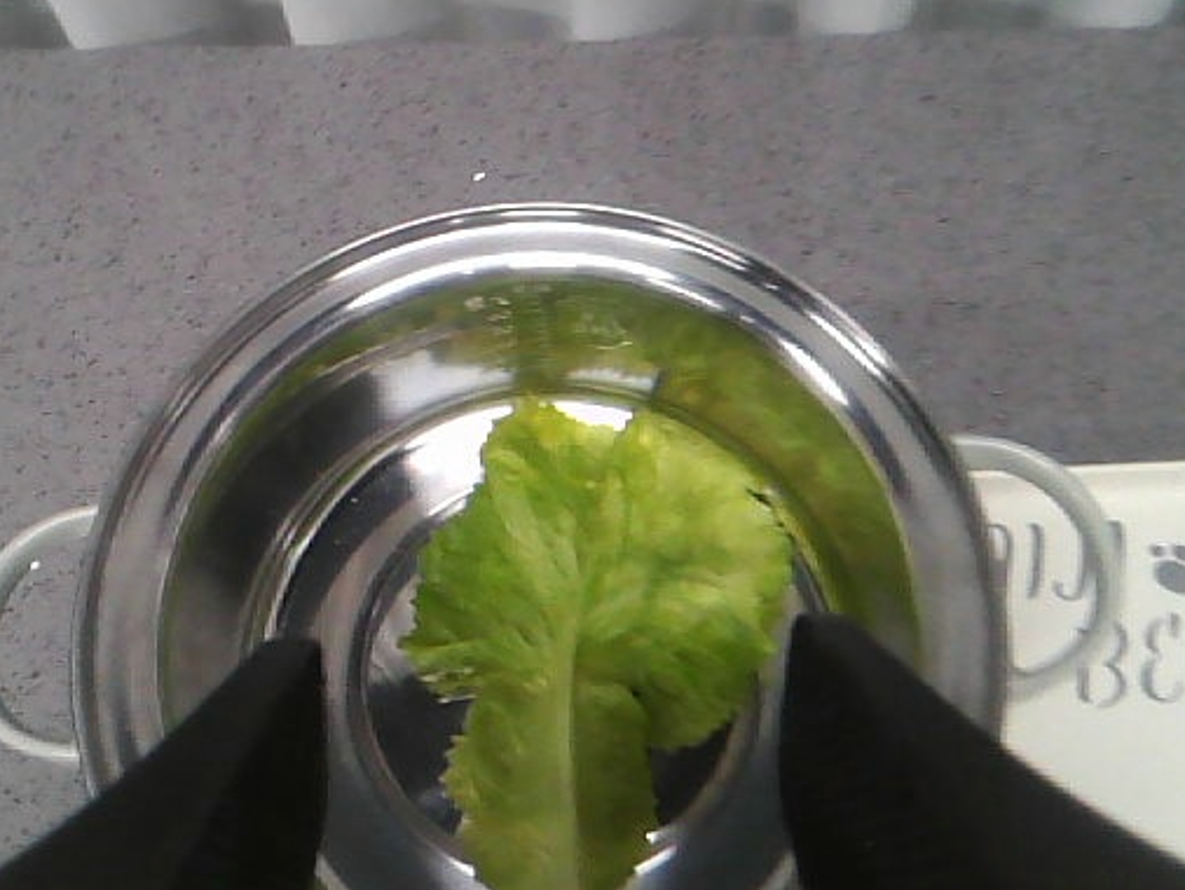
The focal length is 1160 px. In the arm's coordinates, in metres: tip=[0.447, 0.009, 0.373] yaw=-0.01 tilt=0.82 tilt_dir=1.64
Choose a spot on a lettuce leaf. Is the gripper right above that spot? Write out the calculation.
Lettuce leaf: pixel (600, 596)
Going straight down, the gripper lands at: (591, 868)
Offset right in the picture ≈ 0.003 m
Offset up in the picture ≈ 0.077 m
Picture right, in the arm's axes = (cos(yaw), sin(yaw)) = (cos(-0.01), sin(-0.01)) = (1.000, -0.010)
Picture up, in the arm's axes = (-sin(yaw), cos(yaw)) = (0.010, 1.000)
Move = offset right · picture right + offset up · picture up = 0.003 · (1.000, -0.010) + 0.077 · (0.010, 1.000) = (0.004, 0.077) m
Goal = tip + move = (0.447, 0.009) + (0.004, 0.077) = (0.451, 0.086) m
Distance to move = √(0.004² + 0.077²) = 0.077 m
Lined up (within 0.02 m)? 0.077 ≥ 0.02, so no
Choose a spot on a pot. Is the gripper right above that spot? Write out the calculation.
Pot: pixel (277, 502)
Going straight down, the gripper lands at: (591, 868)
Offset right in the picture ≈ -0.097 m
Offset up in the picture ≈ 0.105 m
Picture right, in the arm's axes = (cos(yaw), sin(yaw)) = (cos(-0.01), sin(-0.01)) = (1.000, -0.010)
Picture up, in the arm's axes = (-sin(yaw), cos(yaw)) = (0.010, 1.000)
Move = offset right · picture right + offset up · picture up = -0.097 · (1.000, -0.010) + 0.105 · (0.010, 1.000) = (-0.096, 0.106) m
Goal = tip + move = (0.447, 0.009) + (-0.096, 0.106) = (0.351, 0.115) m
Distance to move = √((-0.096)² + 0.106²) = 0.143 m
Lined up (within 0.02 m)? 0.143 ≥ 0.02, so no
